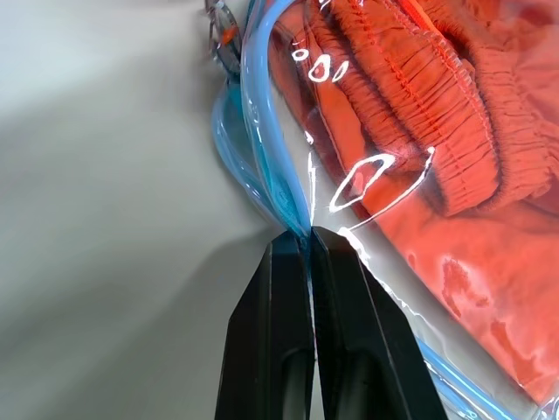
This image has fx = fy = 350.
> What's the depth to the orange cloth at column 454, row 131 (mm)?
109 mm
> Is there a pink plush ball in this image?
No
